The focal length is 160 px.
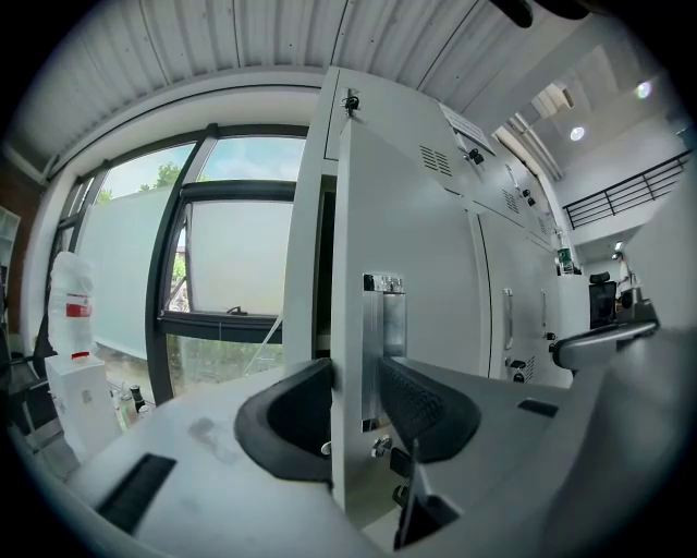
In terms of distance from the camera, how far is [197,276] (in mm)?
826

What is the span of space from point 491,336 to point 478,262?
5.09 inches

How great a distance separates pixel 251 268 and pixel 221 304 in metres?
0.299

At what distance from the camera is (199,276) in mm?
831

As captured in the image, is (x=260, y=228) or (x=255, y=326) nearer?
(x=255, y=326)

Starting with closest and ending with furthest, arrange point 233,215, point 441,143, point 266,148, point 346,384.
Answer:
point 346,384
point 441,143
point 233,215
point 266,148

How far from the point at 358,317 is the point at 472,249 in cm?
23.9

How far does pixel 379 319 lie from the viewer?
4.18 inches

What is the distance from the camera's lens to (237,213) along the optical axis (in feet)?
2.966

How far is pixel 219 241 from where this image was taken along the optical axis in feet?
2.862

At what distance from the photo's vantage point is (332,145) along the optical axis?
205mm

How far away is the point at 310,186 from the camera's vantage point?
0.612 feet

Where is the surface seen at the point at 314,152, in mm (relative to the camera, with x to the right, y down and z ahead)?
(-52, -179, 196)

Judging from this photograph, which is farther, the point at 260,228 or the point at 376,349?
the point at 260,228

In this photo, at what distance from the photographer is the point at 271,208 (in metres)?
0.960

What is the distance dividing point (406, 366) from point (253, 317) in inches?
35.51

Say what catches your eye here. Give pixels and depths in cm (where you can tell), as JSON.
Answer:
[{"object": "lock", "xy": [381, 445]}, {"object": "chrome handle", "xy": [383, 327], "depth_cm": 10.6}]

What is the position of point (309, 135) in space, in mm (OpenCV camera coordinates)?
(-62, -216, 199)
